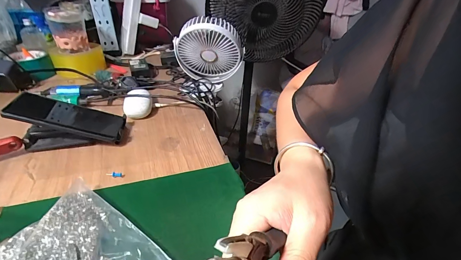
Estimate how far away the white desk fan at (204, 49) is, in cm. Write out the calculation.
Edge pixels: (173, 49), (244, 49)
Physical size: about 16.7 cm
Size in the image = 244 - 173 = 71 px
Focal length: about 260 px
Distance = focal length * physical size / size in the image = 260 * 16.7 / 71 = 61.2 cm
